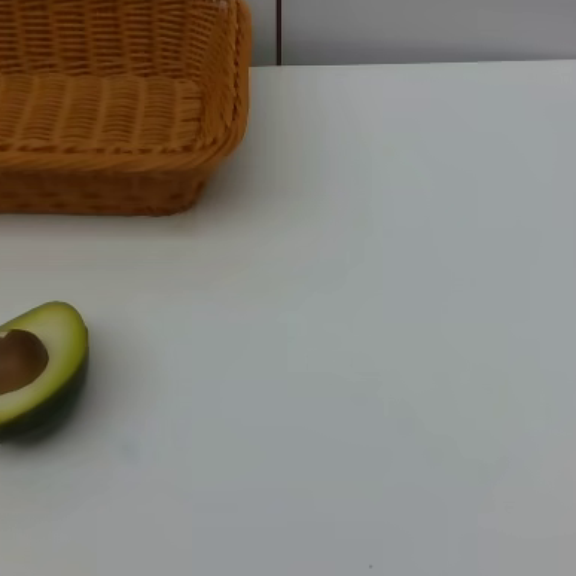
<question>How much lateral travel brings the tool tip in line with the avocado at <21, 371> (inches)?</question>
<answer>Left 4.7 in</answer>
<question>Distance the end effector must still advance to draw even with the avocado at <21, 371> (inches)?</question>
<answer>11.3 in</answer>
